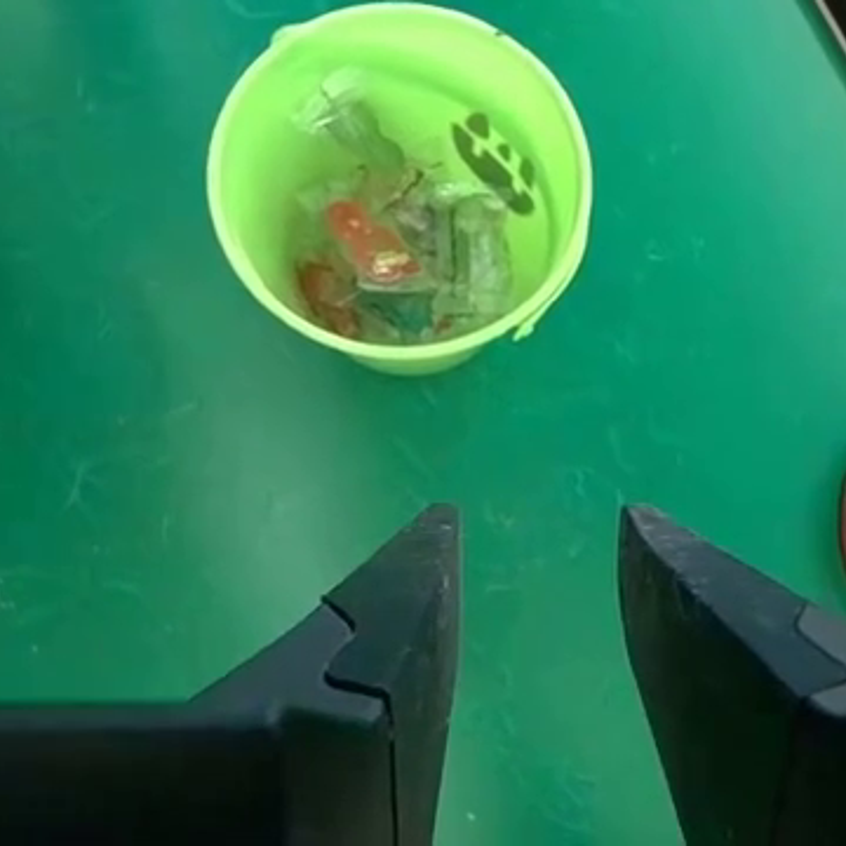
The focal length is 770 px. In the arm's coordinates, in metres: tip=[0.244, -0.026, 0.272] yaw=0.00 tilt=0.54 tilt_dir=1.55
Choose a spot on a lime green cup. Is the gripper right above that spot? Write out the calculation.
Lime green cup: at (398, 184)
Going straight down, the gripper lands at: (501, 555)
Error right in the picture ≈ -0.051 m
Error up in the picture ≈ 0.179 m
Picture right, in the arm's axes = (cos(yaw), sin(yaw)) = (cos(0.00), sin(0.00)) = (1.000, 0.000)
Picture up, in the arm's axes = (-sin(yaw), cos(yaw)) = (0.000, 1.000)
Move = error right * picture right + error up * picture up = -0.051 * (1.000, 0.000) + 0.179 * (0.000, 1.000) = (-0.051, 0.179) m
New position = tip + move = (0.244, -0.026) + (-0.051, 0.179) = (0.193, 0.153) m
Distance to move = sqrt((-0.051)^2 + 0.179^2) = 0.186 m
Lined up (within 0.02 m)? 0.186 >= 0.02, so no
